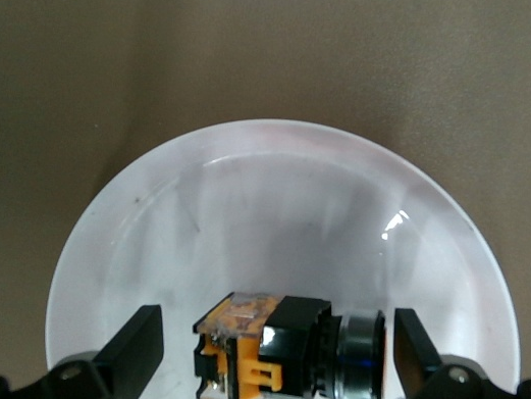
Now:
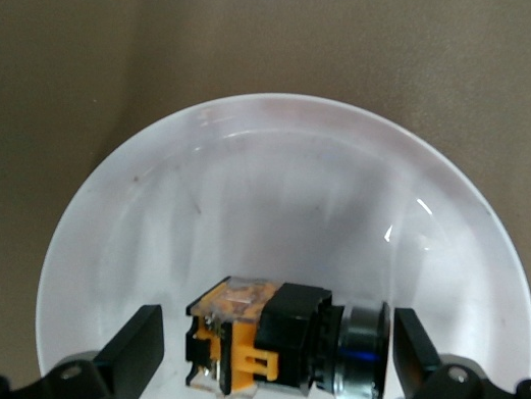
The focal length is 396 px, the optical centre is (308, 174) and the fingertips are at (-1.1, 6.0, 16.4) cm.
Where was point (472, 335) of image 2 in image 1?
[461, 341]
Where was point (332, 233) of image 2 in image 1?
[328, 247]
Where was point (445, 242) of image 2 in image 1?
[433, 254]
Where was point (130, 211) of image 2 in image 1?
[133, 231]
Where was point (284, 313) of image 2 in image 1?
[285, 326]
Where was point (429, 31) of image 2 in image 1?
[413, 54]
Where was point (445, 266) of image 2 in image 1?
[434, 277]
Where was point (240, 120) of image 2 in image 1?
[236, 144]
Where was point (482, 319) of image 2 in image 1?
[469, 327]
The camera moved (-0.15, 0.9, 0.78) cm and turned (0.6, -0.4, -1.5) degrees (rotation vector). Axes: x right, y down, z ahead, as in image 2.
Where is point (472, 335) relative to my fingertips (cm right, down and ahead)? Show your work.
Same point in image 1: (461, 341)
Lens distortion: small
Corrected for the turn = (461, 341) rotated by (-0.6, 0.4, 1.5) degrees = (460, 350)
Parallax in y = 350 - 335 = 15 px
Pixels from centre = 350 - 174 = 176 px
Depth = (focal length × move down - pixels from centre × move ahead) / parallax = (396 × 0.9 - 176 × 0.78) / 15 = (356.4 - 137.28) / 15 = 219.12 / 15 = 14.6 cm
Right of the camera = (x - centre x) × depth / focal length = (472 - 308) × 14.6 / 396 = 6.0 cm
Down from the camera = (y - centre y) × depth / focal length = (335 - 174) × 14.6 / 396 = 5.9 cm
From the fingertips = (right, down, depth) - fingertips = (6.0, 5.9, 14.6) - (-1.1, 6.0, 16.4) = (7.1, -0.1, -1.8) cm
Between the fingers? no
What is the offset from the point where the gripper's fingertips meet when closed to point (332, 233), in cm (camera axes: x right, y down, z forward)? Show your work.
Same point in image 1: (328, 247)
Lens distortion: small
Corrected for the turn = (328, 247) rotated by (-0.6, 0.4, 1.5) degrees = (329, 252)
Parallax in y = 252 - 233 = 19 px
Pixels from centre = 252 - 174 = 78 px
Depth = (focal length × move down - pixels from centre × move ahead) / parallax = (396 × 0.9 - 78 × 0.78) / 19 = (356.4 - 60.84) / 19 = 295.56 / 19 = 15.6 cm
Right of the camera = (x - centre x) × depth / focal length = (332 - 308) × 15.6 / 396 = 0.9 cm
Down from the camera = (y - centre y) × depth / focal length = (233 - 174) × 15.6 / 396 = 2.3 cm
From the fingertips = (right, down, depth) - fingertips = (0.9, 2.3, 15.6) - (-1.1, 6.0, 16.4) = (2.0, -3.7, -0.8) cm
Between the fingers? no
